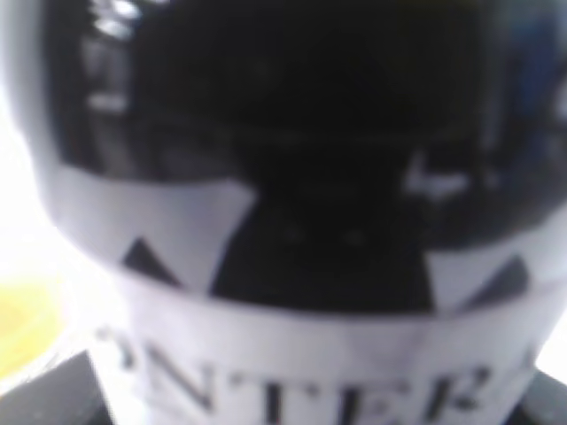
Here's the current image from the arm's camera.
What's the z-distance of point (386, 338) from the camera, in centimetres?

5.7 centimetres

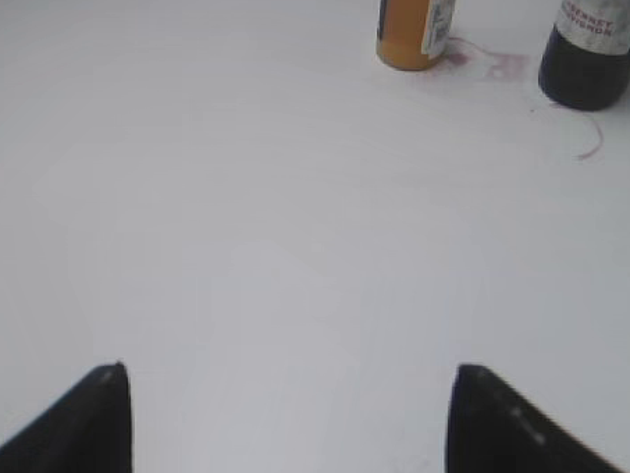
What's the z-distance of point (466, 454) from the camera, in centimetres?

11.1 centimetres

